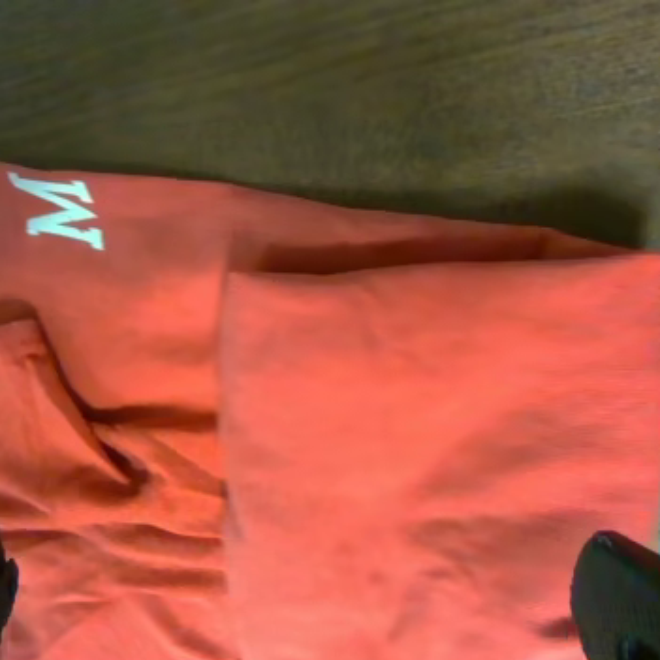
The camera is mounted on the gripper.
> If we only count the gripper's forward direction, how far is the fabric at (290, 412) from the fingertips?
10.1 cm
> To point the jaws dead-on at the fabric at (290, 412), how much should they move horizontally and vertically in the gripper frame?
left 0.1 cm, then down 3.5 cm
